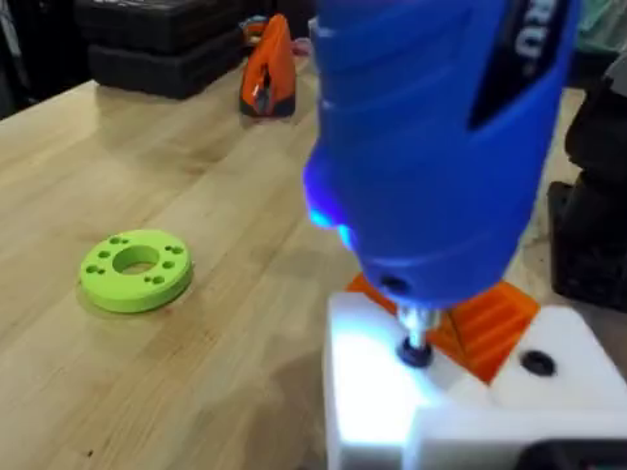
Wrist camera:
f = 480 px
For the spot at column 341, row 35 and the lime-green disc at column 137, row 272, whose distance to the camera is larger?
The lime-green disc at column 137, row 272 is further away.

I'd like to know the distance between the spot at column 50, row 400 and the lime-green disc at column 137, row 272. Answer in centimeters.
Around 12.8 cm.

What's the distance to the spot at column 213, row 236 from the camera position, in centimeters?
Close to 46.1 cm.

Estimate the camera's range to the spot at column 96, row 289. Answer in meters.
I'd say 0.370 m.

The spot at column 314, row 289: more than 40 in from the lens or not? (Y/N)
N

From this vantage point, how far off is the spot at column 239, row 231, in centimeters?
The depth is 47.1 cm.

